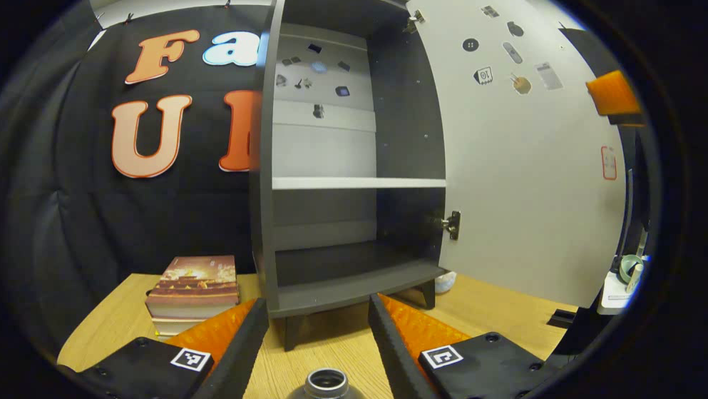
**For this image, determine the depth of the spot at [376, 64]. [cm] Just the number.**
63.1

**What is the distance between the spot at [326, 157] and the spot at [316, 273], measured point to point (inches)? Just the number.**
13.8

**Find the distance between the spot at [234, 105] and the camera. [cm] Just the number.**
58.6

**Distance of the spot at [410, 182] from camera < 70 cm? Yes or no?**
Yes

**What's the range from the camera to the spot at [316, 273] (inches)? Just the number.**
16.9

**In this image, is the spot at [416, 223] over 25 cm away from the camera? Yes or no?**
Yes

